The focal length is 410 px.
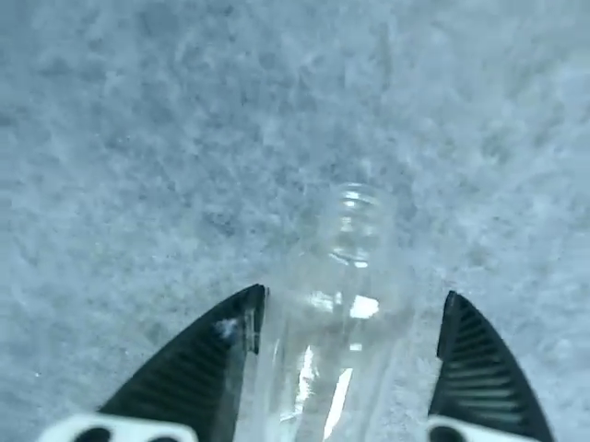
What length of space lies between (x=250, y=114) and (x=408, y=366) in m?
0.104

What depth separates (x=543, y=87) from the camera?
10.9cm

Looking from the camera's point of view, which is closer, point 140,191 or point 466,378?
point 466,378

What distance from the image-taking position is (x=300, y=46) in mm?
109

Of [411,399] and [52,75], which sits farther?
[411,399]

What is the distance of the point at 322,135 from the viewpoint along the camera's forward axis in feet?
0.387

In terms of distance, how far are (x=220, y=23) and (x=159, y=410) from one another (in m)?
0.092

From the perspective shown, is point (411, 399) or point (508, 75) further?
point (411, 399)

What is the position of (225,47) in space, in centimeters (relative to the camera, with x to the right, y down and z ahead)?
(-2.1, -4.6, 11.0)

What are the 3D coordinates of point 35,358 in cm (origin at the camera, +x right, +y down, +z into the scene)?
(-10.8, 5.5, 16.7)

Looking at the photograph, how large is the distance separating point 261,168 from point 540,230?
0.283 feet

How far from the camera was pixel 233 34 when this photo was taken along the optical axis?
0.108 metres

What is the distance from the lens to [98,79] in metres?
0.116

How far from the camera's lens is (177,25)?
108 millimetres

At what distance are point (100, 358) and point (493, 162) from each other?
15.8cm

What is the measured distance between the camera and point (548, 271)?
0.432 feet

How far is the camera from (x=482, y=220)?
0.413ft

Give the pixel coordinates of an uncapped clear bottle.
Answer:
(346, 266)
